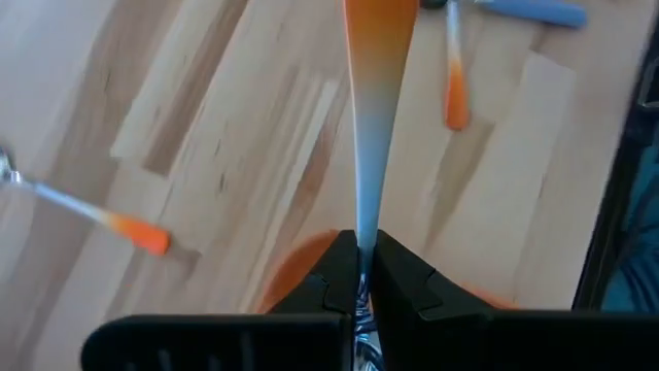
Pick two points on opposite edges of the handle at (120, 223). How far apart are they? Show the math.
True span: about 10.0 cm
Edges: (33, 183), (168, 246)
Span in the image = sqrt((168 - 33)^2 + (246 - 183)^2) = 149 px
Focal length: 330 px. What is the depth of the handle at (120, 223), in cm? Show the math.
Distance from the camera = focal length * true span / span in the image = 330 * 10.0 / 149 = 22.1 cm
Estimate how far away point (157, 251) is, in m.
0.230
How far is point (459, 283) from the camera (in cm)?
25.1
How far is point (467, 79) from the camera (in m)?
0.268
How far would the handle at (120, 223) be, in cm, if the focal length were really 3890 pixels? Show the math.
Distance from the camera = focal length * true span / span in the image = 3890 * 10.0 / 149 = 261.1 cm
